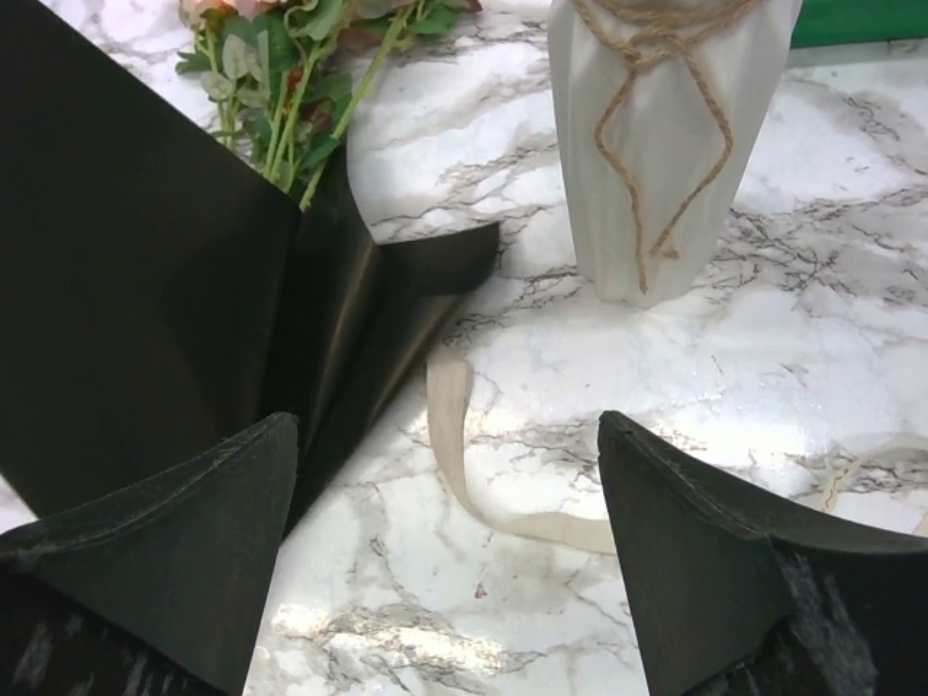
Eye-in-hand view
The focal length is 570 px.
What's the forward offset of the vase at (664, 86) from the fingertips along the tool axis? Approximately 8.6 centimetres
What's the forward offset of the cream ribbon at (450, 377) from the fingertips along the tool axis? Approximately 14.3 centimetres
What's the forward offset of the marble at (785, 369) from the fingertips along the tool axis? Approximately 11.8 centimetres
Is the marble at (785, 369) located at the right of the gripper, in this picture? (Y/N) Y
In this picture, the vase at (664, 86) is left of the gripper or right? Right
